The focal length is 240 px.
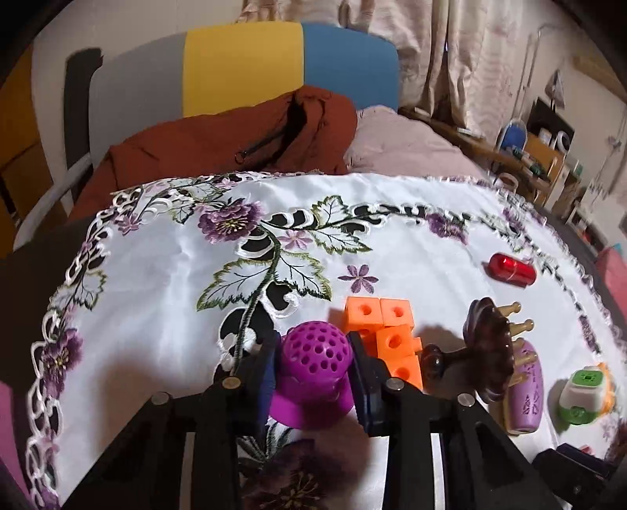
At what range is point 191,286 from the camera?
15.7cm

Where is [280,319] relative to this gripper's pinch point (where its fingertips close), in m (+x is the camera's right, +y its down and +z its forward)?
(-0.018, -0.008, 0.013)

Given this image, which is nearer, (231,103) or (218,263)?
(218,263)

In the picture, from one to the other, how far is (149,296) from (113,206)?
16.8 cm

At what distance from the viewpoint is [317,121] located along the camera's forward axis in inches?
16.96

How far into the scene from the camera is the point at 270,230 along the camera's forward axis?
0.202 m

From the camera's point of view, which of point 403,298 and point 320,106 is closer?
point 403,298

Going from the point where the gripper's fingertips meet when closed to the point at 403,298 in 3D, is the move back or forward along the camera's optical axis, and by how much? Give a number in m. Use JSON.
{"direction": "forward", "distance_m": 0.036}

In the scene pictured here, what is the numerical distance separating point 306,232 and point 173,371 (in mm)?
150

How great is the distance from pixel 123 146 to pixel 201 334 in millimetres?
625

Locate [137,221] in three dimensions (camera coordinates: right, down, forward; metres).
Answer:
(-0.180, -0.054, 0.198)

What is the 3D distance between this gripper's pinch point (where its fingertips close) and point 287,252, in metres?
0.077

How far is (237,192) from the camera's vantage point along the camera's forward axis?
0.801ft

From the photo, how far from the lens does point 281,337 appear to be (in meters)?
0.116

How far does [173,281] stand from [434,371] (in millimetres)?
183

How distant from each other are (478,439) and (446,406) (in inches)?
0.75

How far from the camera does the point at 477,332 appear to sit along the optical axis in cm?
10.6

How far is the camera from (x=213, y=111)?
0.557m

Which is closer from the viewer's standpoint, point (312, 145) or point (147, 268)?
point (147, 268)

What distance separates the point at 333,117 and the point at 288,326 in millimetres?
487

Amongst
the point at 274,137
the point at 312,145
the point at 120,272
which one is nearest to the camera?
the point at 120,272

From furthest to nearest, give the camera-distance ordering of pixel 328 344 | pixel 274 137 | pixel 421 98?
1. pixel 421 98
2. pixel 274 137
3. pixel 328 344

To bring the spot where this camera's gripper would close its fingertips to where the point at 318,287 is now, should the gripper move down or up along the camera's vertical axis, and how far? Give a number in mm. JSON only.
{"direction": "up", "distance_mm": 26}

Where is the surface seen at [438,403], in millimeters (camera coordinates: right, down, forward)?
(45, 46, 67)

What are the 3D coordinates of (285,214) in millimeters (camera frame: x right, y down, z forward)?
(-24, -56, 221)

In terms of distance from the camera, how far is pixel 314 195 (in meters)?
0.250

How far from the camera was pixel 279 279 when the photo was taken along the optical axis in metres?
0.166
